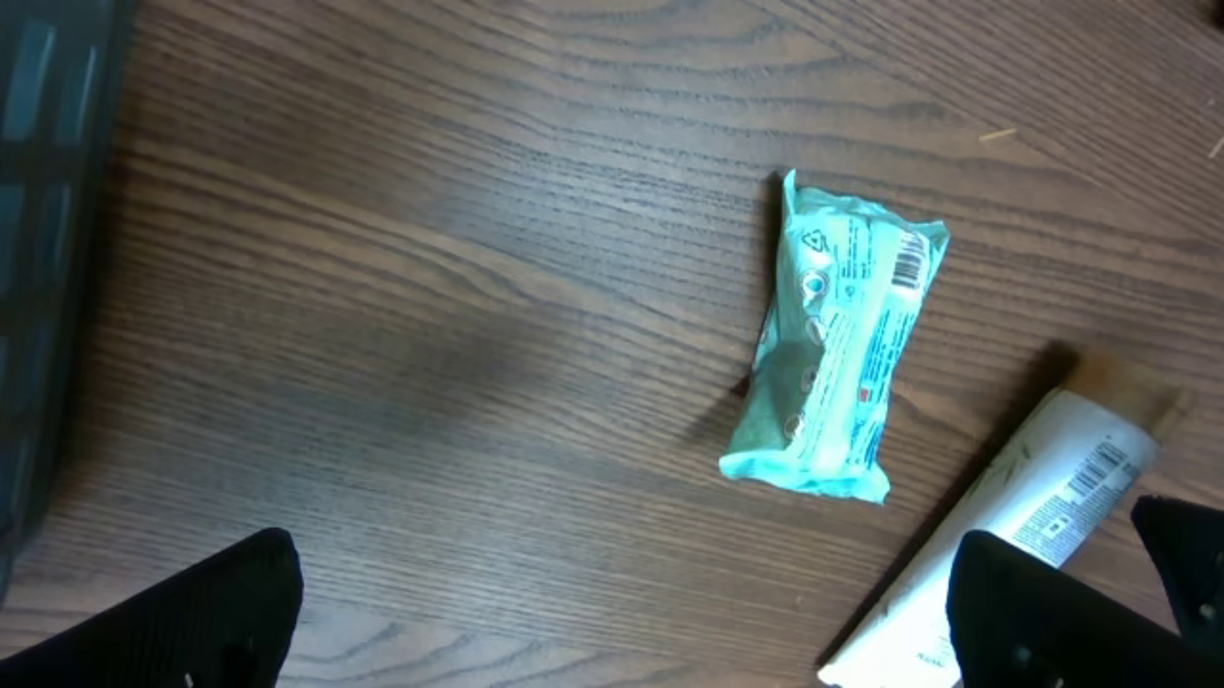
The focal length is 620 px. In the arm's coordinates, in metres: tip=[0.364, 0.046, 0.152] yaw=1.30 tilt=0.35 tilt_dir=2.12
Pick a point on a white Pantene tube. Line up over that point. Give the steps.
White Pantene tube: pixel (1064, 469)
Where the gripper would land: (515, 351)
Gap right in the picture ~ 0.247 m
Gap up in the picture ~ -0.058 m
Picture right, in the arm's axes = (cos(yaw), sin(yaw)) = (cos(1.30), sin(1.30)) = (0.267, 0.964)
Picture up, in the arm's axes = (-sin(yaw), cos(yaw)) = (-0.964, 0.267)
Move = gap right * picture right + gap up * picture up = 0.247 * (0.267, 0.964) + (-0.058) * (-0.964, 0.267) = (0.122, 0.223) m
Target = tip + move = (0.364, 0.046) + (0.122, 0.223) = (0.486, 0.269) m
Length of the move = sqrt(0.122**2 + 0.223**2) = 0.254 m
Lined up to begin with (within 0.02 m)? 0.254 >= 0.02, so no
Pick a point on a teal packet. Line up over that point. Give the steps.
Teal packet: pixel (861, 257)
Where the gripper would land: (515, 351)
Gap right in the picture ~ 0.131 m
Gap up in the picture ~ 0.039 m
Picture right, in the arm's axes = (cos(yaw), sin(yaw)) = (cos(1.30), sin(1.30)) = (0.267, 0.964)
Picture up, in the arm's axes = (-sin(yaw), cos(yaw)) = (-0.964, 0.267)
Move = gap right * picture right + gap up * picture up = 0.131 * (0.267, 0.964) + 0.039 * (-0.964, 0.267) = (-0.003, 0.137) m
Target = tip + move = (0.364, 0.046) + (-0.003, 0.137) = (0.361, 0.183) m
Length of the move = sqrt((-0.003)**2 + 0.137**2) = 0.137 m
Lined up to begin with (within 0.02 m)? 0.137 >= 0.02, so no
